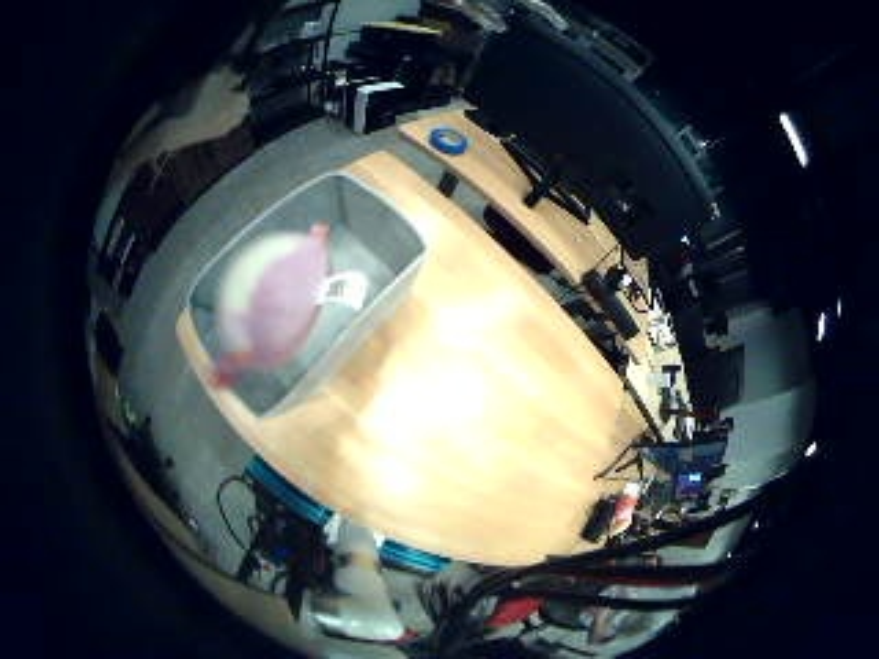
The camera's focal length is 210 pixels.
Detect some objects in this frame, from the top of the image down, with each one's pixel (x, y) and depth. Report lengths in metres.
blue tape roll: [449, 141]; 0.515 m
gray plastic bin: [369, 234]; 0.386 m
wooden desk: [479, 421]; 0.422 m

